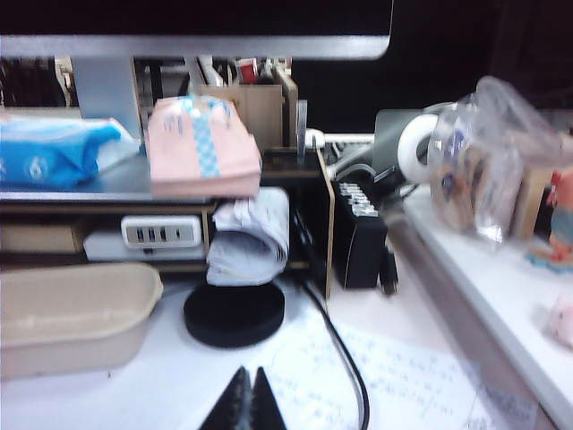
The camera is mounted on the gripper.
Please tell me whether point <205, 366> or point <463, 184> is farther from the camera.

point <463, 184>

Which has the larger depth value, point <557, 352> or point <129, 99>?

point <129, 99>

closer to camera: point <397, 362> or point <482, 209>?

point <397, 362>

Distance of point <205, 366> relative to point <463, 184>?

approx. 322 millimetres

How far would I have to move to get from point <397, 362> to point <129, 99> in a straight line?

approx. 432 millimetres

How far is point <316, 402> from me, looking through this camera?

approx. 316 millimetres

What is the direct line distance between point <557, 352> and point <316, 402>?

approx. 180 millimetres

